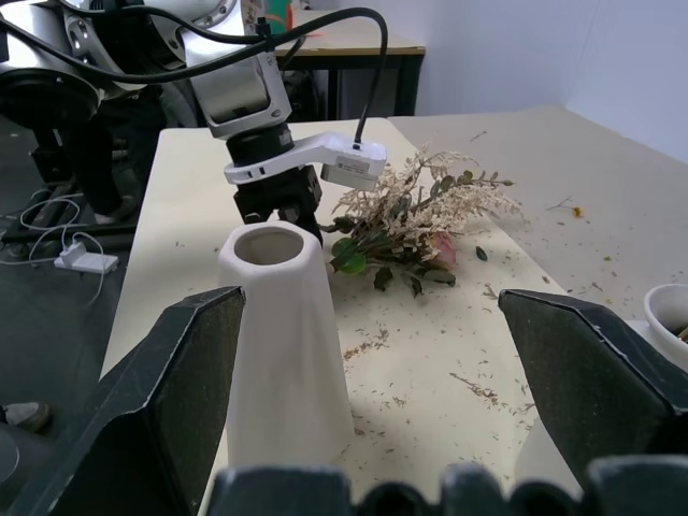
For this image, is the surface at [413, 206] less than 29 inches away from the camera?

Yes.

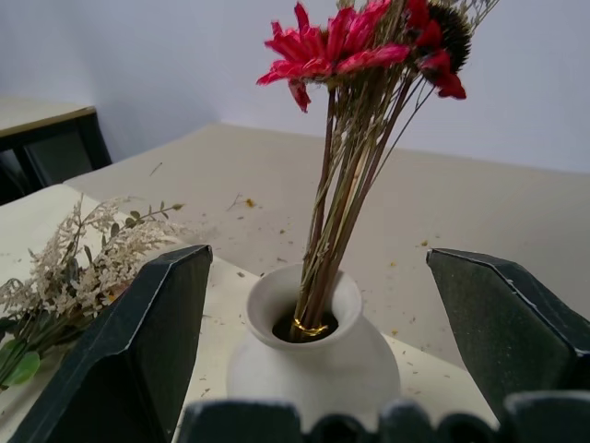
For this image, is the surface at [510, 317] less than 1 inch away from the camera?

No.

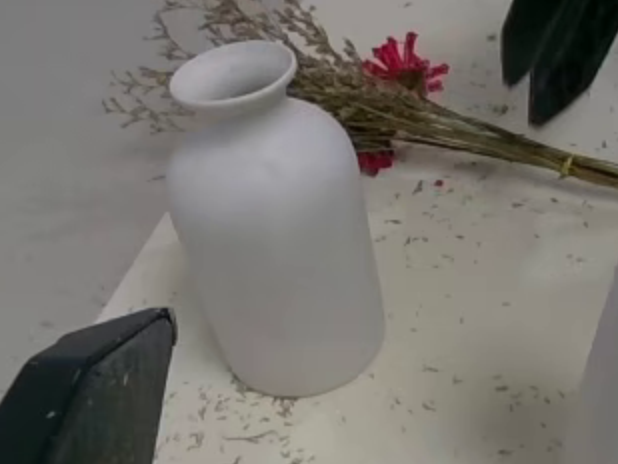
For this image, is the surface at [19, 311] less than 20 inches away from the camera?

Yes.

